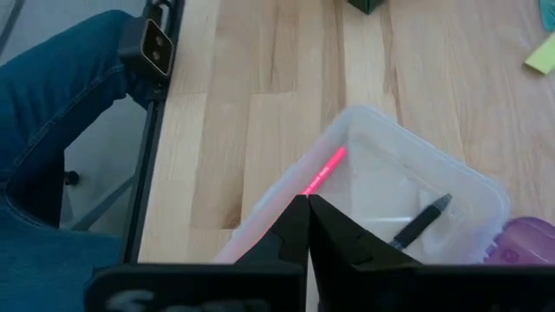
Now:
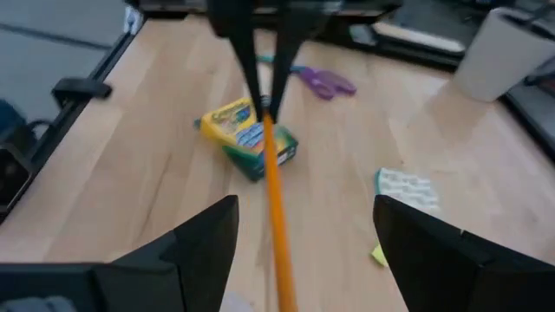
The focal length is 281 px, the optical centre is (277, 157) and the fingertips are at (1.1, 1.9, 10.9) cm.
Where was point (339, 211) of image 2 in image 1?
[477, 25]
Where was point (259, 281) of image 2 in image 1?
[390, 105]
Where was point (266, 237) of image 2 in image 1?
[390, 62]
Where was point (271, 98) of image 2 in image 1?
out of view
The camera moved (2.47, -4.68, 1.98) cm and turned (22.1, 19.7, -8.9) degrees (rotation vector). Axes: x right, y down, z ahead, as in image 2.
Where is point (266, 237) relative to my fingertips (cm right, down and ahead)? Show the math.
In image 1: (390, 62)
Lens distortion: small
Corrected for the turn = (390, 62) rotated by (-22.1, -19.7, 8.9) degrees = (288, 186)
Disparity in y = 186 - 237 = -51 px
Pixels from centre = 186 - 157 = 29 px
Depth = (focal length * move down - pixels from centre * move ahead) / disparity = (281 * (-4.68) - 29 * 1.98) / (-51) = (-1315.08 - 57.42) / (-51) = -1372.5 / (-51) = 26.9 cm
Right of the camera = (x - centre x) * depth / focal length = (266 - 277) * 26.9 / 281 = -1.1 cm
Down from the camera = (y - centre y) * depth / focal length = (237 - 157) * 26.9 / 281 = 7.7 cm
From the fingertips = (right, down, depth) - fingertips = (-1.1, 7.7, 26.9) - (1.1, 1.9, 10.9) = (-2.2, 5.8, 16.0) cm
Between the fingers? no
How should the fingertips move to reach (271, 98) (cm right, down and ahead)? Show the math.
In image 1: out of view, so can't triangulate
Depth by eye ≈ 20.3 cm
Right of the camera = (x - centre x) * depth / focal length = (271 - 277) * 20.3 / 281 = -0.4 cm
Down from the camera = (y - centre y) * depth / focal length = (98 - 157) * 20.3 / 281 = -4.3 cm
From the fingertips = (right, down, depth) - fingertips = (-0.4, -4.3, 20.3) - (1.1, 1.9, 10.9) = (-1.5, -6.2, 9.4) cm
Between the fingers? no
